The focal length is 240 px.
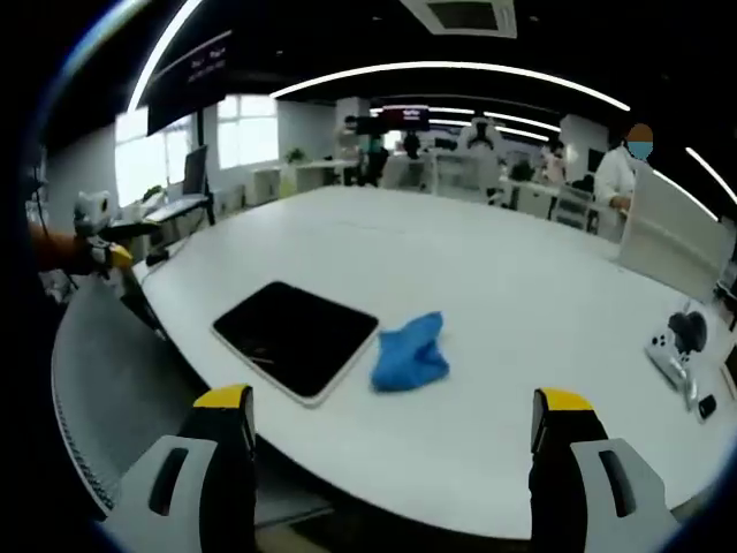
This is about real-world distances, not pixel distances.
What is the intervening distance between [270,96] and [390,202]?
5.513 metres

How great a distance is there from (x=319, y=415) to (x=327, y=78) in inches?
225.55

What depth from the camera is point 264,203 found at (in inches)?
168.78

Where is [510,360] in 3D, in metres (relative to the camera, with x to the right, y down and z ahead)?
(0.170, 0.103, 0.277)

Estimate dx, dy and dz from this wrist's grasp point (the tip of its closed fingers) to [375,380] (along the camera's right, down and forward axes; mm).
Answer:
(-18, 49, 112)

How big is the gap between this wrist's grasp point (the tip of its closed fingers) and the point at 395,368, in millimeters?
123

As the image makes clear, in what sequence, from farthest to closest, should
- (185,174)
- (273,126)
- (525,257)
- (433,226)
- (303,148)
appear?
1. (303,148)
2. (273,126)
3. (185,174)
4. (433,226)
5. (525,257)

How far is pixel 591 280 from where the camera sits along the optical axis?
1.515ft

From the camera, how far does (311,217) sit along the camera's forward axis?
2.657 ft

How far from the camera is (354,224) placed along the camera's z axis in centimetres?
73.2

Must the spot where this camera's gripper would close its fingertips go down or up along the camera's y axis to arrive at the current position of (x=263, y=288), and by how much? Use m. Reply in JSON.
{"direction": "up", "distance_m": 0.043}

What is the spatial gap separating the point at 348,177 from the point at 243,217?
3.596 metres

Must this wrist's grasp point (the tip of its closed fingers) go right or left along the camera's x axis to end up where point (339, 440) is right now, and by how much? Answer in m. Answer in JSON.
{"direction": "left", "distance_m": 0.052}

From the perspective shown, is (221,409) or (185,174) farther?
(185,174)

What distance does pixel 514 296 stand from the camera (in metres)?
0.401

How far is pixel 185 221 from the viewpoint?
2047 mm

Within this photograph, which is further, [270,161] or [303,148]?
[303,148]

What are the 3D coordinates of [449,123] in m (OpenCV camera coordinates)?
(1.853, -4.330, 5.445)

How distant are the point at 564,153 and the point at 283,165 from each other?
4.961 m

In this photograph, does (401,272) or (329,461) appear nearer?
(329,461)

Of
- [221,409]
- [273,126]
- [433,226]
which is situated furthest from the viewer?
[273,126]

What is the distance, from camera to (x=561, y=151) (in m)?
2.777

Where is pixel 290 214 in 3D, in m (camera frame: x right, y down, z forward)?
(-0.345, -0.254, 0.849)

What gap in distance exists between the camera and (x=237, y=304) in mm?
360

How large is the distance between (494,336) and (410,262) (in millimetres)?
251

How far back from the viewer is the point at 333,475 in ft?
0.527

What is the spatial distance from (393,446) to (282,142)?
6.117 meters
